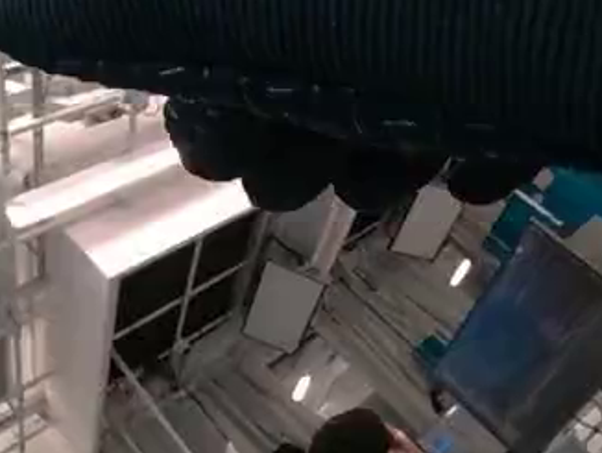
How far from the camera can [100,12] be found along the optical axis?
79mm

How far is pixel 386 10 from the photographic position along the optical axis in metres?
0.065

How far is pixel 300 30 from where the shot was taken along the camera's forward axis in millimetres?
69

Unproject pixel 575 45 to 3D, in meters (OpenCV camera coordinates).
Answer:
(0.021, -0.014, 0.059)

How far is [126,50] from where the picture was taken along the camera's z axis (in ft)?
0.266

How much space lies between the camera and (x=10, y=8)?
0.084 metres

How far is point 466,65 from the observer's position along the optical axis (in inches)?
2.51

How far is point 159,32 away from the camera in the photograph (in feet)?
0.254

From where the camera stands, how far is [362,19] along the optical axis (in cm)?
6.6

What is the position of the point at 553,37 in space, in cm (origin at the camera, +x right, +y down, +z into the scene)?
(2.0, -1.5, 5.9)

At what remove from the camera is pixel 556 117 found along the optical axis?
62 millimetres

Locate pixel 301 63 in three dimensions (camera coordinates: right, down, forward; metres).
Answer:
(0.000, -0.015, 0.071)
